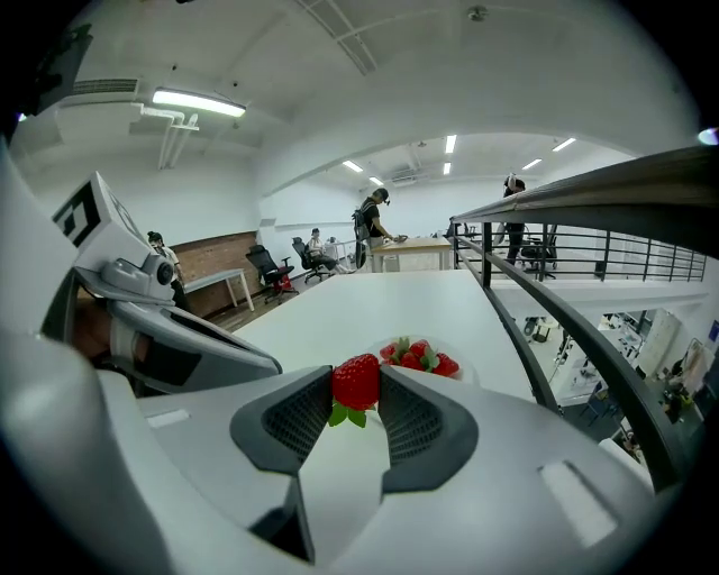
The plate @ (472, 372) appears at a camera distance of 0.176 meters.
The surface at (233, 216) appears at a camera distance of 2.793 meters.
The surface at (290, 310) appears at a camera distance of 0.501 meters.
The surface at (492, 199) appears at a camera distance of 5.031 meters.
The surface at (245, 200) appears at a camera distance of 2.970 meters.
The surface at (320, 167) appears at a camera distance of 2.475 meters.
